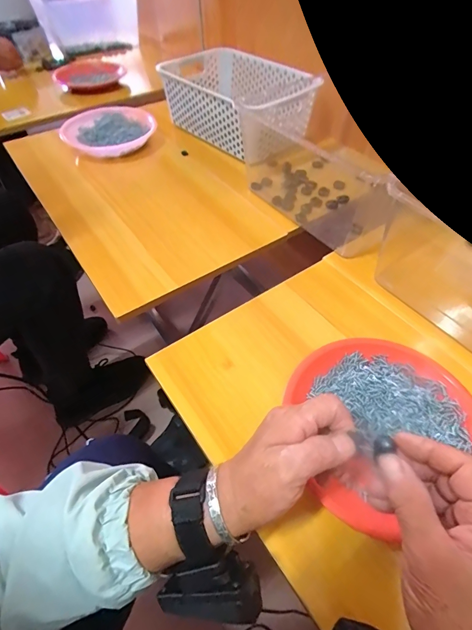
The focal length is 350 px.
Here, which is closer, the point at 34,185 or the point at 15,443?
the point at 34,185

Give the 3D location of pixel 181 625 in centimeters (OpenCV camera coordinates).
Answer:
(-10.3, 58.1, 64.8)

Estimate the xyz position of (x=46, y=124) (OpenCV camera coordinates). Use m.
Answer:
(-0.457, -0.458, 0.835)

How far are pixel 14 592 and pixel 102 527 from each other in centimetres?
6.5

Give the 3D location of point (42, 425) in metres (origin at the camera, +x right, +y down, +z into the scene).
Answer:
(-0.589, 0.335, 1.055)

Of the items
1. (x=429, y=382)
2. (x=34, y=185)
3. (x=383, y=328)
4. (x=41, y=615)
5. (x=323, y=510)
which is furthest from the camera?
(x=34, y=185)

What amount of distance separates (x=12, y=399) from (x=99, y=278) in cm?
57.0

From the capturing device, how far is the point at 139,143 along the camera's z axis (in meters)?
0.725

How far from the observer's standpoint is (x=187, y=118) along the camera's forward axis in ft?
2.369

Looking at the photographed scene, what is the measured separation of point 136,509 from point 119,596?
5.7 cm

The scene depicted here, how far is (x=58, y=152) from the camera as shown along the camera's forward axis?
778 millimetres

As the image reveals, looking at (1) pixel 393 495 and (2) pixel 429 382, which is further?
(2) pixel 429 382

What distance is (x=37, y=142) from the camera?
0.750 m

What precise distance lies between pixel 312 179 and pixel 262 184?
3.83 inches

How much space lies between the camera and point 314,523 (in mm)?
310

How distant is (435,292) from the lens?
484mm

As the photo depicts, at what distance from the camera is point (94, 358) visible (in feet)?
3.199

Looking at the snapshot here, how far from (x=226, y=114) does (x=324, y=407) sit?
1.956ft

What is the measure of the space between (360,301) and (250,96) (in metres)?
0.624

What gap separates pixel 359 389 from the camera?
0.368 m

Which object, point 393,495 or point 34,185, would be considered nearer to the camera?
point 393,495

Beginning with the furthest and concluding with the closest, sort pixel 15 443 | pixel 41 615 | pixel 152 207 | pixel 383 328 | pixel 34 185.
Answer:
pixel 15 443 → pixel 34 185 → pixel 152 207 → pixel 383 328 → pixel 41 615

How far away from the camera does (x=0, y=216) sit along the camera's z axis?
660 millimetres
